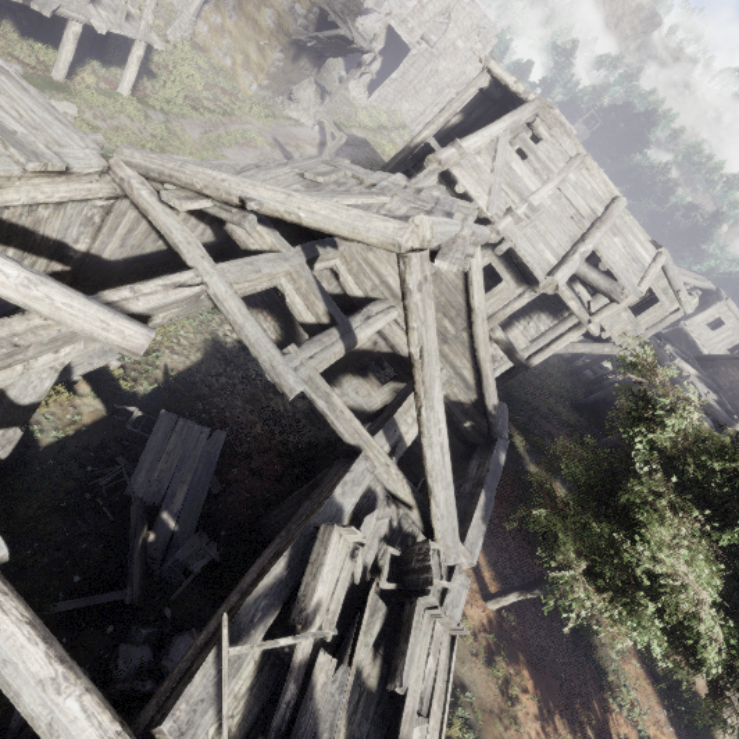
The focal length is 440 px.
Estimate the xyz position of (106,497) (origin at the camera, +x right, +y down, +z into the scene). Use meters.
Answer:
(-4.88, 2.36, 8.37)

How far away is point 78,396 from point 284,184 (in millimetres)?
6473

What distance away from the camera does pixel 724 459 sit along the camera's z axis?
26.3 ft

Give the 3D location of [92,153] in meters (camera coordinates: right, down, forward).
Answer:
(-4.31, -3.37, 6.76)

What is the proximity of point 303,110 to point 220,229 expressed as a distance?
21.9 meters

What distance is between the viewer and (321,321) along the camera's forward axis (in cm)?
923

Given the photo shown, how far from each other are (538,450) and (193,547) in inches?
602

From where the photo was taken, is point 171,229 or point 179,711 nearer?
point 179,711

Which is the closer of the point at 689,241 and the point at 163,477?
the point at 163,477

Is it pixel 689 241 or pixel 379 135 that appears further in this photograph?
pixel 689 241

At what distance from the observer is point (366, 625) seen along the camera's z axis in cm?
552

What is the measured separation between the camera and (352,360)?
12611 millimetres

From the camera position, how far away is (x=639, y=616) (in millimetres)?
7209

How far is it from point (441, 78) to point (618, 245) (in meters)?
37.0

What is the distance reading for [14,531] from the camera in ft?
24.3

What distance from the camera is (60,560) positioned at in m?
7.59

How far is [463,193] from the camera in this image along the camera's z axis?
12.9 m

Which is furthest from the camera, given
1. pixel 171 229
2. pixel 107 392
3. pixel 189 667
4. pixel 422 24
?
pixel 422 24

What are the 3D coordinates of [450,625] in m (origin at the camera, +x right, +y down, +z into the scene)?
(1.10, 3.46, 6.21)

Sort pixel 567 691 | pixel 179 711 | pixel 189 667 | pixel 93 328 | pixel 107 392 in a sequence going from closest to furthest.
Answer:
pixel 179 711 < pixel 189 667 < pixel 93 328 < pixel 107 392 < pixel 567 691

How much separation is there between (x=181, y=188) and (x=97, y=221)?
2094mm

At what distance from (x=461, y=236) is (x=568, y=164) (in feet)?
35.2

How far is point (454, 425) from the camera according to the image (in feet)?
39.2
